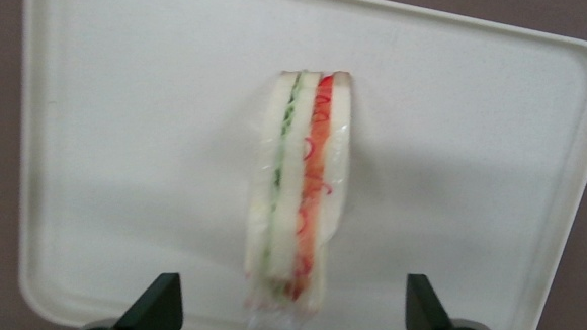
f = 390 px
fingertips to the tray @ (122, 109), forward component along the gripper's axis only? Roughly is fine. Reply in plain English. In the pointing direction, the distance still to close between the jaws and the tray is 12 centimetres.
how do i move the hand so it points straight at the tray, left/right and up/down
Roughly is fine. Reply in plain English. Lining up the fingers on the tray means moving them 13 centimetres left and 7 centimetres up.
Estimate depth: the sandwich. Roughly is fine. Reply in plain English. The camera's distance to the sandwich comes out to 21 centimetres.
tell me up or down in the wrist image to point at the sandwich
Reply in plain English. From the wrist cam's viewpoint, getting the tool on the sandwich means going up.
